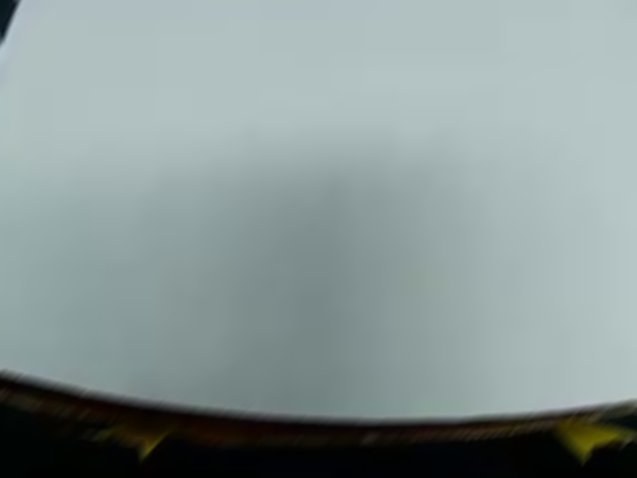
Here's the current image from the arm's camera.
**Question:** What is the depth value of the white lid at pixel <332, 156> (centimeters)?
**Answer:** About 8 cm.

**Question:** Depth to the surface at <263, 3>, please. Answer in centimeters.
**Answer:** About 9 cm.

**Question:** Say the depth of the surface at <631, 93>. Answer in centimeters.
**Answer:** About 8 cm.

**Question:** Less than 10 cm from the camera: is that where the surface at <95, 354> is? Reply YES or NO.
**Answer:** YES.

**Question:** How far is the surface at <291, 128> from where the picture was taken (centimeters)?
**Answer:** About 8 cm.

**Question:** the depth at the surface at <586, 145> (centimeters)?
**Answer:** About 8 cm.

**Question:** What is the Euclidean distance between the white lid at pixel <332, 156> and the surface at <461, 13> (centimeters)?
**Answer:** About 4 cm.

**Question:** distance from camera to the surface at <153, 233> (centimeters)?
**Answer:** About 8 cm.

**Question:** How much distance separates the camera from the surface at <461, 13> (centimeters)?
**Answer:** About 8 cm.

